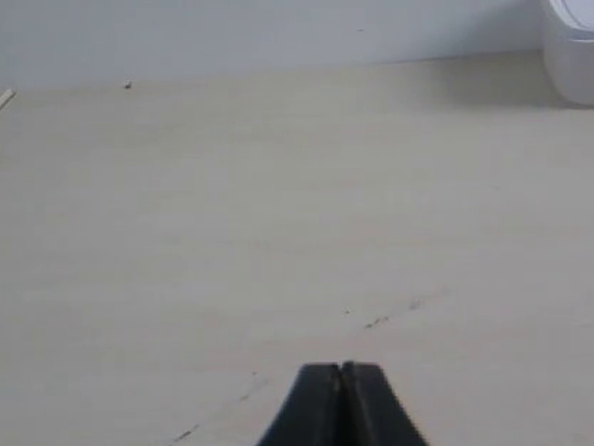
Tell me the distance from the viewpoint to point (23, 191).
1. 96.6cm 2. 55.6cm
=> 2
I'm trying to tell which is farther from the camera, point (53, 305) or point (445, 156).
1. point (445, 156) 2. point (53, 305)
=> 1
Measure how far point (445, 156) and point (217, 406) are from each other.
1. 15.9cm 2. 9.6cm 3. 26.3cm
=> 3
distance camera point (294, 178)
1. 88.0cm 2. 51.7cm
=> 2
